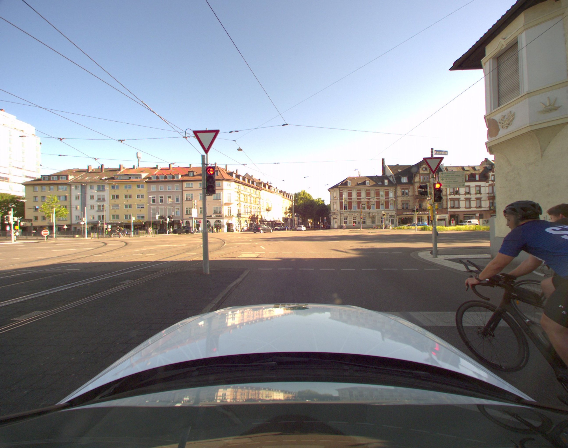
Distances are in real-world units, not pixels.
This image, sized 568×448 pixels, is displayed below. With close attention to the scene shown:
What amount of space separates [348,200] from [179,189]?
152 ft

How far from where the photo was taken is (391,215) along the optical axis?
57.6 m

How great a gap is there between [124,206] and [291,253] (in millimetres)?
66836

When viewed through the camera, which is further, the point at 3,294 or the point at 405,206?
the point at 405,206

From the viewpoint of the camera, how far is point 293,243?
15879 millimetres

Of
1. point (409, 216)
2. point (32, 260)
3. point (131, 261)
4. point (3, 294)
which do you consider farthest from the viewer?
point (409, 216)

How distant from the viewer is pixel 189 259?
29.6 ft

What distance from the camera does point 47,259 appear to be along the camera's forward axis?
33.4 ft

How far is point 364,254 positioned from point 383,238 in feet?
30.7

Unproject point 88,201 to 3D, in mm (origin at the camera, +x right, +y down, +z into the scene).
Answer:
(-55023, -5757, 58567)

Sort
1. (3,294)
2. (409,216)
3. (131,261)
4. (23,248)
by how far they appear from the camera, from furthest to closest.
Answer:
1. (409,216)
2. (23,248)
3. (131,261)
4. (3,294)

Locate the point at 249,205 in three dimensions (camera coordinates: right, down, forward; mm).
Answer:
(-12317, -5548, 68787)

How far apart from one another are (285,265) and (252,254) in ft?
9.76

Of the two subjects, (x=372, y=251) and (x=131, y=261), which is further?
(x=372, y=251)

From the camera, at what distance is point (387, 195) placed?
5742 cm

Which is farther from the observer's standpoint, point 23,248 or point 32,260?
point 23,248

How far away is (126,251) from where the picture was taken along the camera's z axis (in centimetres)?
1272

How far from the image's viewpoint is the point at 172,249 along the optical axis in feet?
43.2

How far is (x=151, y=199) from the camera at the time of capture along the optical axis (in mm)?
58742

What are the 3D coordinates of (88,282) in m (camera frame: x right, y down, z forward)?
(-5.24, 1.54, 5.59)

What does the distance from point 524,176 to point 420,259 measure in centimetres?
406

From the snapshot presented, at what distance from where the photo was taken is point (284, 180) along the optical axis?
19760 millimetres

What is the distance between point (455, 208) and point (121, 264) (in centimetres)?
7096
